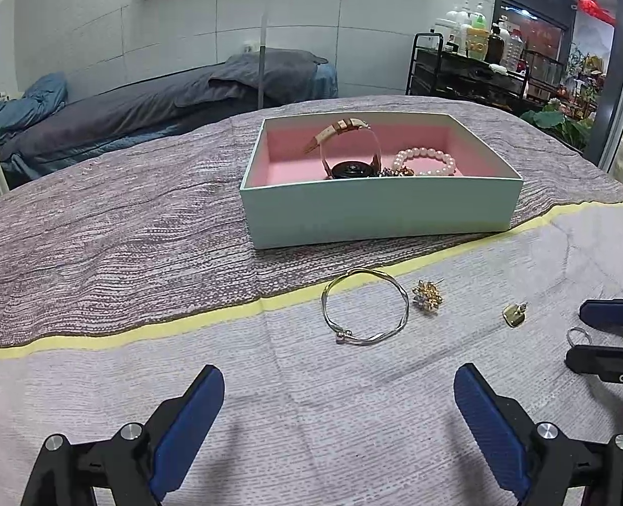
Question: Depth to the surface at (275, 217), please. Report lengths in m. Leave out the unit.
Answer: 0.197

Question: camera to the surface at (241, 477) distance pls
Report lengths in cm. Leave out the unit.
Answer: 10.0

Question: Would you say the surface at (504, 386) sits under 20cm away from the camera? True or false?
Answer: true

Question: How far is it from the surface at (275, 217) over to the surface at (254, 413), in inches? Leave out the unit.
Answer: 4.7

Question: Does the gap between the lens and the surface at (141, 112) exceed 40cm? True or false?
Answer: true

